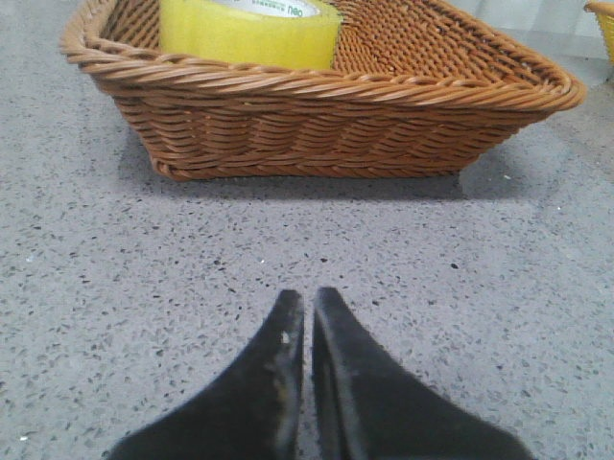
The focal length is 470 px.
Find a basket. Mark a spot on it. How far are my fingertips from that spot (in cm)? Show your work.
Where the fingertips would meet: pixel (305, 345), depth ≈ 11.6 cm
Basket: pixel (326, 114), depth ≈ 20.7 cm
Forward = object depth - fingertip depth = 20.7 - 11.6 = 9.1 cm
Right of the fingertips ≈ 0.9 cm
Down from the fingertips ≈ -7.5 cm
Distance = √(forward² + right² + down²) = √(9.1² + 0.9² + (-7.5)²) = 11.8 cm
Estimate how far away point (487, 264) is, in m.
0.219
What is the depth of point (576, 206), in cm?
27.5
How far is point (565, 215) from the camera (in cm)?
26.7
